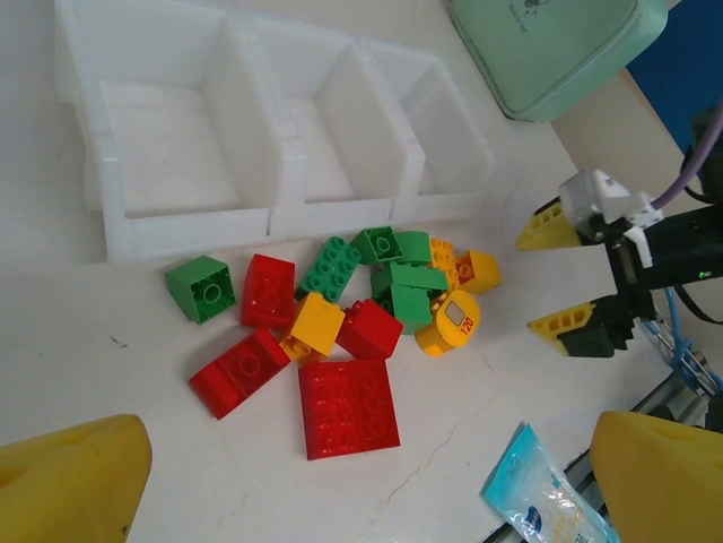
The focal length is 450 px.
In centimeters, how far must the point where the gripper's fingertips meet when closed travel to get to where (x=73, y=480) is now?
5.3

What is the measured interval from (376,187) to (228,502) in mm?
277

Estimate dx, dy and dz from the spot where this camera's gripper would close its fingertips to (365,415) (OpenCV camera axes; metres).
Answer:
(0.001, 0.067, 0.220)

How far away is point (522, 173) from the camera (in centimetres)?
64.1

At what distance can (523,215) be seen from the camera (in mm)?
592

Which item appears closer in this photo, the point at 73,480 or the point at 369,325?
the point at 73,480

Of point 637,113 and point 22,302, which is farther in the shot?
point 637,113

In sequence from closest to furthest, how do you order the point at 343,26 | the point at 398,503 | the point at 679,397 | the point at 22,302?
the point at 22,302 < the point at 398,503 < the point at 343,26 < the point at 679,397

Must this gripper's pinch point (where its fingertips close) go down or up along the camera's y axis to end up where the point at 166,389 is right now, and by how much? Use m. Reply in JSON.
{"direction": "down", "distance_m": 0.038}

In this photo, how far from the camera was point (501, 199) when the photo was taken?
1.890ft

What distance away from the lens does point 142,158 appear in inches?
12.84

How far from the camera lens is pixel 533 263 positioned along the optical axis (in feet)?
1.815

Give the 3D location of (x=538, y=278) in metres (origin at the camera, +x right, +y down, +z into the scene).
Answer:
(0.216, 0.010, 0.543)

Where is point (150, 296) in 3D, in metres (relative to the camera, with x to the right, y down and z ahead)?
(-0.138, 0.017, 0.288)

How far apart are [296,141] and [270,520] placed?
0.808 feet

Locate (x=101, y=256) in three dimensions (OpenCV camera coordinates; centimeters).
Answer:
(-16.7, -0.9, 28.2)

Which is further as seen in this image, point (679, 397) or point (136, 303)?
point (679, 397)

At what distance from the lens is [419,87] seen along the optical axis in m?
0.502

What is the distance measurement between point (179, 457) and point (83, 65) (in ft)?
0.763

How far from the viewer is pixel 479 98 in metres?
0.672

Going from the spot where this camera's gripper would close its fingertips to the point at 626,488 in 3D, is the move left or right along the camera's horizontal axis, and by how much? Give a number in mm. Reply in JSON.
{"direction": "right", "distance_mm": 48}

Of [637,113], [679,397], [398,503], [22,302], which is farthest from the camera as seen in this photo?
[637,113]

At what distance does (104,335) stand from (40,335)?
32 millimetres

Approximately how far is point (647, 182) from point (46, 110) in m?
0.816

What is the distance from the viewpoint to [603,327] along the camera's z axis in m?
0.337

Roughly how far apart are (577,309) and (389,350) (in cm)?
15.7

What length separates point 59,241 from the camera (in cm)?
27.3
